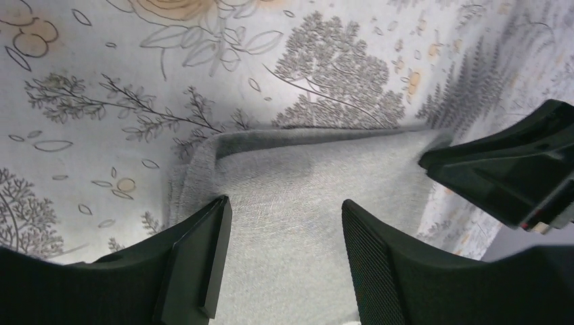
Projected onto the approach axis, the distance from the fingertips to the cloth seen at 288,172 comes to 2.9 centimeters.
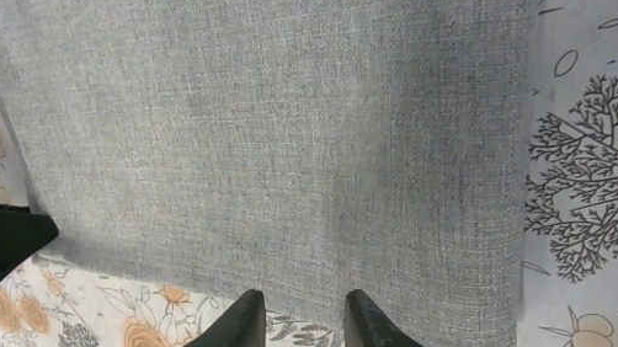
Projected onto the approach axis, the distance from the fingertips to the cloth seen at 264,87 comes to 7.7 centimeters.
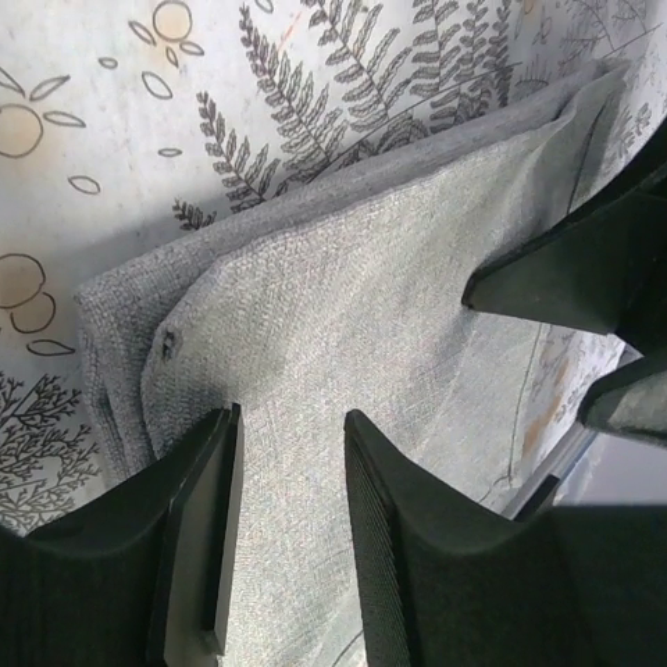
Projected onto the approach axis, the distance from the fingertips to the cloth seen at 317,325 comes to 2.4 centimeters.
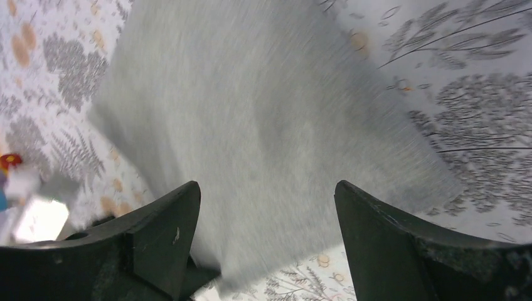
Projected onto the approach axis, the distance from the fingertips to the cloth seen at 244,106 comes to 8.1 centimeters.
